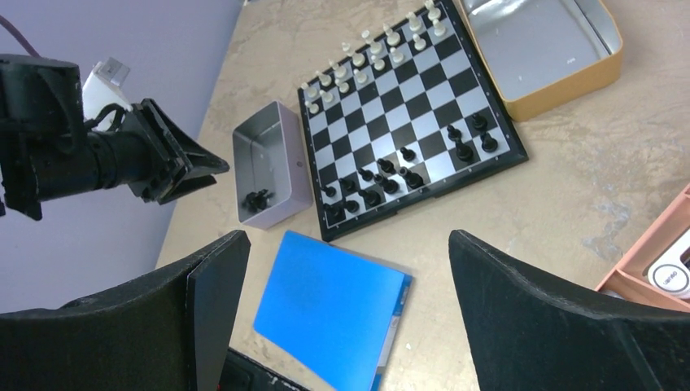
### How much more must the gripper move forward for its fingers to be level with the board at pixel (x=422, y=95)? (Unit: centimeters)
About 32.4 cm, forward only.

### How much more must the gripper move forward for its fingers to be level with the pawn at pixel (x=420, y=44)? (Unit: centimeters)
About 39.8 cm, forward only.

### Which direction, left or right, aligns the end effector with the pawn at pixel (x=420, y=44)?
Easy: right.

